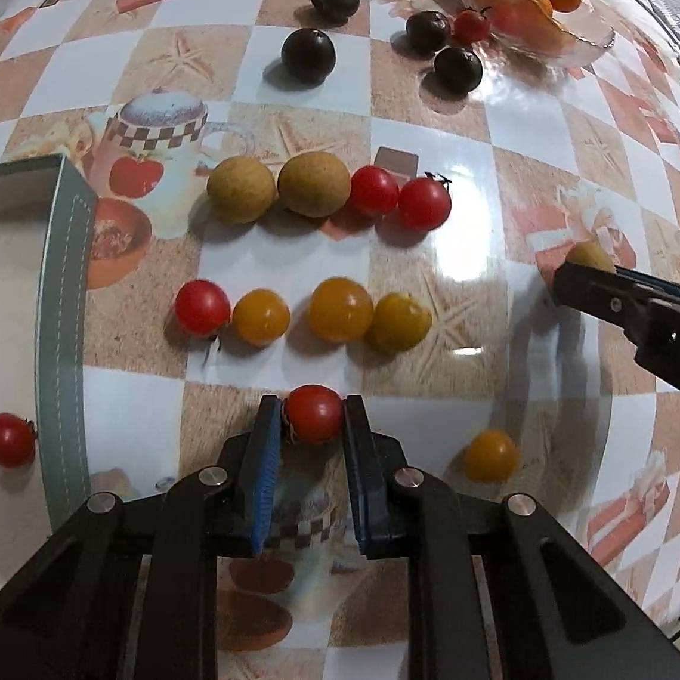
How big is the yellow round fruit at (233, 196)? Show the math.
Real size ≈ 2.5 cm
Opposite edges: (216, 214), (265, 165)
Apparent size = √((265 − 216)² + (214 − 165)²) = 69 px
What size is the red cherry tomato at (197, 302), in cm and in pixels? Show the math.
Real size ≈ 2.0 cm
Opposite edges: (182, 285), (219, 328)
Apparent size = √((219 − 182)² + (328 − 285)²) = 57 px
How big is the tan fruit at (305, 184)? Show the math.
Real size ≈ 2.7 cm
Opposite edges: (277, 184), (350, 184)
Apparent size = 350 − 277 = 73 px
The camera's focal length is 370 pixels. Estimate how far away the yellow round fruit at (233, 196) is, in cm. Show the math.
Distance from the camera = focal length × real size / apparent size = 370 × 2.5 / 69 = 13.4 cm
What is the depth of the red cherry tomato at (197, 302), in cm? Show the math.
Distance from the camera = focal length × real size / apparent size = 370 × 2.0 / 57 = 13.0 cm
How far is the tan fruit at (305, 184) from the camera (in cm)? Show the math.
Distance from the camera = focal length × real size / apparent size = 370 × 2.7 / 73 = 13.7 cm
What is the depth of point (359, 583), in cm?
12.6
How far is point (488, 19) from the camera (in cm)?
15.7
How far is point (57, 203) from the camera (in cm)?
10.1
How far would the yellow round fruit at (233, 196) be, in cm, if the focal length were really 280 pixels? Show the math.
Distance from the camera = focal length × real size / apparent size = 280 × 2.5 / 69 = 10.1 cm
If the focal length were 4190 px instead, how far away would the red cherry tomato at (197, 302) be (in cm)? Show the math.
Distance from the camera = focal length × real size / apparent size = 4190 × 2.0 / 57 = 147.0 cm
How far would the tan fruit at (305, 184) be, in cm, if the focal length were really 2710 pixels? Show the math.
Distance from the camera = focal length × real size / apparent size = 2710 × 2.7 / 73 = 100.2 cm
